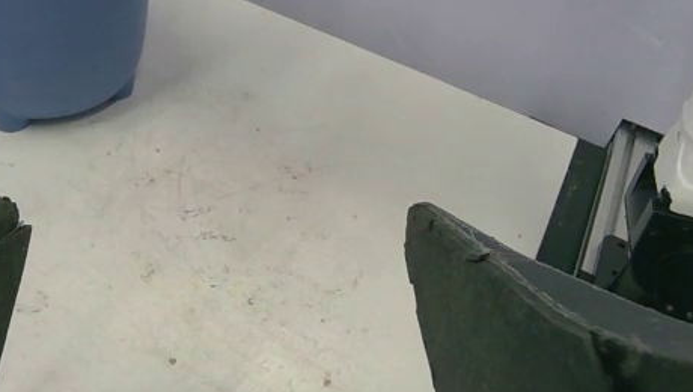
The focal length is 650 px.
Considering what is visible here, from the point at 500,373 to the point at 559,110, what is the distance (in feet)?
2.488

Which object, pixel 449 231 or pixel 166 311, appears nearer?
pixel 449 231

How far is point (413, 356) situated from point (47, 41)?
38.1 cm

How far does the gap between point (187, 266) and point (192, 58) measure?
0.299 metres

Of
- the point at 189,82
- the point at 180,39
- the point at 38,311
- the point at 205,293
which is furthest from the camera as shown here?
the point at 180,39

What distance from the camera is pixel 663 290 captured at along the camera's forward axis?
0.491 metres

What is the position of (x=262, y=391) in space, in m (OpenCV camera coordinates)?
(-0.058, 0.133, 0.453)

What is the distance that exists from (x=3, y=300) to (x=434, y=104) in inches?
25.85

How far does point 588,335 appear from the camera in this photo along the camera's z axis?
82 mm

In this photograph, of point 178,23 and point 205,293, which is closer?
point 205,293

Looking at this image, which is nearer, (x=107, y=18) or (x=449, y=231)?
(x=449, y=231)

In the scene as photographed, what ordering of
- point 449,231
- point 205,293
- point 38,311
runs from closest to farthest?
point 449,231 → point 38,311 → point 205,293

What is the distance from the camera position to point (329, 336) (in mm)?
498

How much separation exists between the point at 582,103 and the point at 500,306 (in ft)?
2.463

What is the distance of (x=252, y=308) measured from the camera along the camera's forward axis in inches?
19.62

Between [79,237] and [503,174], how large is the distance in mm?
419

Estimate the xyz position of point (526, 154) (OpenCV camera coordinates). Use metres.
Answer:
(0.185, -0.045, 0.723)

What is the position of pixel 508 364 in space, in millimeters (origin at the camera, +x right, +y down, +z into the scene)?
(22, 23, 100)

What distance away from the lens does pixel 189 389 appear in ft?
1.438

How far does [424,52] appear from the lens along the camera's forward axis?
840 mm

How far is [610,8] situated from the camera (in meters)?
0.728

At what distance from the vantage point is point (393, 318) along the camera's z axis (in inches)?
20.69

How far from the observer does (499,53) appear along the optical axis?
2.631 feet
